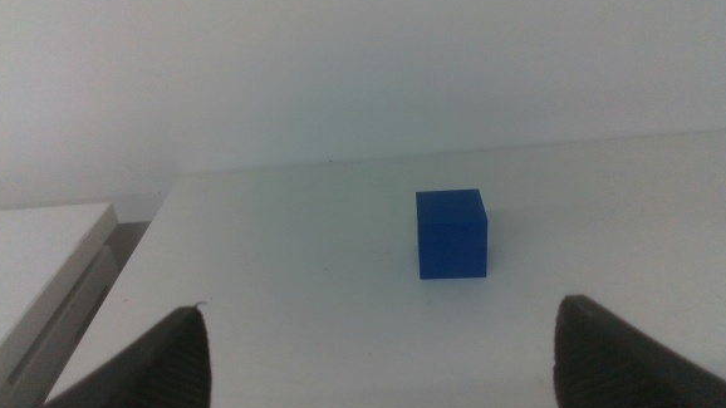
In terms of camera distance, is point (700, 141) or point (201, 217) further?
point (700, 141)

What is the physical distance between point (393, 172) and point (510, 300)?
23.9cm

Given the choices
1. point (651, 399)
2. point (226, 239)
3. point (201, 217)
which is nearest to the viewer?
point (651, 399)

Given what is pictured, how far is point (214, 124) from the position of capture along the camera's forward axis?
2.035 ft

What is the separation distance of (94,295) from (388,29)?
1.263 ft

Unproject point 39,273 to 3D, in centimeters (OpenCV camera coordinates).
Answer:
(-27.9, 6.0, 49.7)

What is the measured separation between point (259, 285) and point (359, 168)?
215 mm

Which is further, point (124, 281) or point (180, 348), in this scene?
point (124, 281)

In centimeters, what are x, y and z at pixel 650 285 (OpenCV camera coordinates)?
(20.2, 5.8, 40.0)

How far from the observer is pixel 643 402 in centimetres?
8.4

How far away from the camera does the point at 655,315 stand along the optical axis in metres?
0.37

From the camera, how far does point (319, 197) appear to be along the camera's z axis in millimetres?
569

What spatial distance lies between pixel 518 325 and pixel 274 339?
165mm

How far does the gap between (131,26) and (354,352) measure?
40.7 centimetres

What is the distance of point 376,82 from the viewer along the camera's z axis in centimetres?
59.8

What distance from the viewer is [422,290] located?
0.42 m

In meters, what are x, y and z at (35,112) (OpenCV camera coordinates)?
(-0.349, -0.098, 0.612)

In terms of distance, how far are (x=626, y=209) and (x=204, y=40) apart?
433mm

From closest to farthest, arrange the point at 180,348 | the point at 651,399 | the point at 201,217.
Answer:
1. the point at 651,399
2. the point at 180,348
3. the point at 201,217

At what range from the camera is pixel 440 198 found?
1.415ft

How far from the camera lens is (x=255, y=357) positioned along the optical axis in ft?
1.24

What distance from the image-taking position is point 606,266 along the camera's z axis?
1.394ft

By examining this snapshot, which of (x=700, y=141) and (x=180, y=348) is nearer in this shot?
(x=180, y=348)
